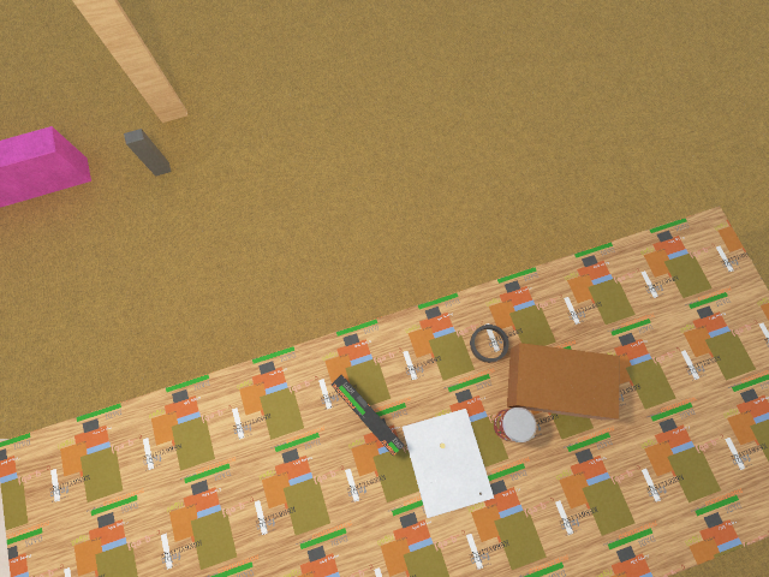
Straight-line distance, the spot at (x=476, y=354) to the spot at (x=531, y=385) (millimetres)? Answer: 151
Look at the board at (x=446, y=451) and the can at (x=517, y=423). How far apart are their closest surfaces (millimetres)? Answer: 49
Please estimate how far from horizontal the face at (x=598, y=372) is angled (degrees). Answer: 0
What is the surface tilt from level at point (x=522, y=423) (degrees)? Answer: 0
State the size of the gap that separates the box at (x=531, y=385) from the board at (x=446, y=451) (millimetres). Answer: 97
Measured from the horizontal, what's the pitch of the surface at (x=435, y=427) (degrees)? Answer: 0
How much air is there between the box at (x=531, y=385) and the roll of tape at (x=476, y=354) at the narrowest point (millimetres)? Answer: 10
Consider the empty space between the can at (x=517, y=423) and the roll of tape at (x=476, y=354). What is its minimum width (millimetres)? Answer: 114
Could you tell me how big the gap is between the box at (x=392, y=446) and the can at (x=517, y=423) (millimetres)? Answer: 217
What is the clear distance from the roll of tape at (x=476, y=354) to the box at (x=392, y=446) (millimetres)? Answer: 273
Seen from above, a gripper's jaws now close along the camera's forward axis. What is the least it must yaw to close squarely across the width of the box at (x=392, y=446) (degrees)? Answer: 47
